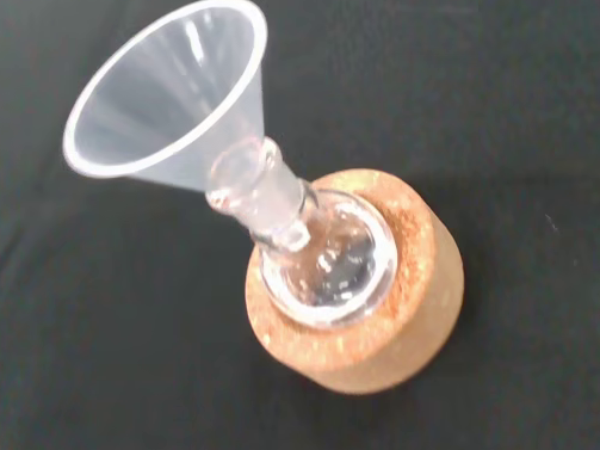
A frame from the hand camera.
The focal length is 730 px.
Which of the point at [135, 269] and the point at [232, 44] is at the front, depth-wise? Answer: the point at [232, 44]
Tell me which of the point at [177, 307] and the flask located at [323, 262] sits nearer to the lens. Answer: the flask located at [323, 262]
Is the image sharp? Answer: No, slightly blurry
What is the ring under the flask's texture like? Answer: It has a speckled, grainy texture like cork.
How do the point at [124, 228] and the point at [191, 417] compare, which is closer to the camera? Answer: the point at [191, 417]
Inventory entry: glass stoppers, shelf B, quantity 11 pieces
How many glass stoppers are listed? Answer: 11 pieces
depth from camera for the funnel located at [177, 96] Answer: 22.1cm
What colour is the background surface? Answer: Black
